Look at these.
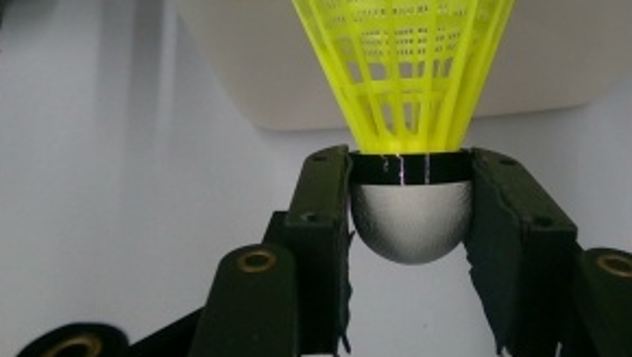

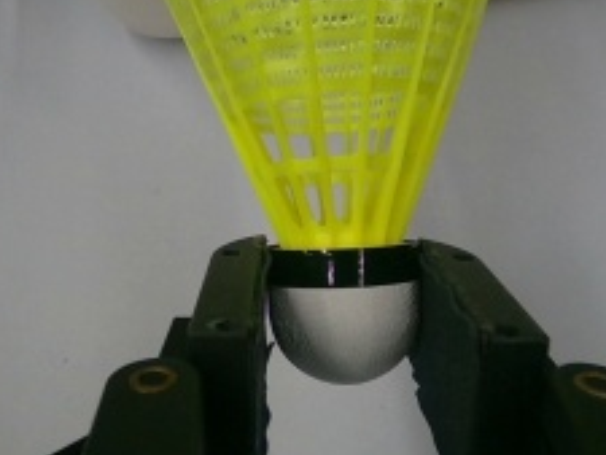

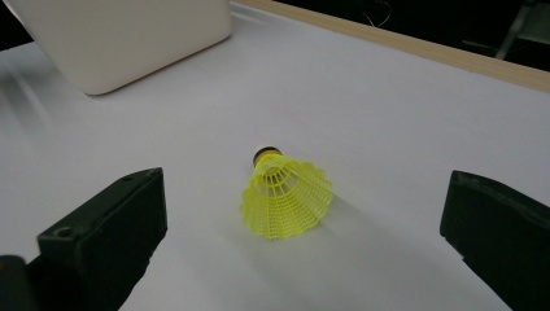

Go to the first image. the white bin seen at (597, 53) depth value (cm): 22
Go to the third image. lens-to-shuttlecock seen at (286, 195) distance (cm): 23
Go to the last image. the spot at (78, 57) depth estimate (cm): 31
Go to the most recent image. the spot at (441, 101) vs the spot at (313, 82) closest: spot at (441, 101)
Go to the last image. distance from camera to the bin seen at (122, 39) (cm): 33
